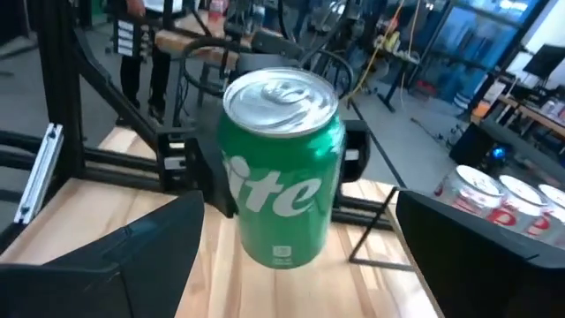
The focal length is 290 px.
Measured against the placed can at (546, 230), the green can at (281, 129) falls to the left in the image.
the green can at (281, 129) is the destination; in depth from the camera, the placed can at (546, 230) goes closer
In image terms, the vertical direction the placed can at (546, 230) must move to reach the green can at (281, 129) is up.
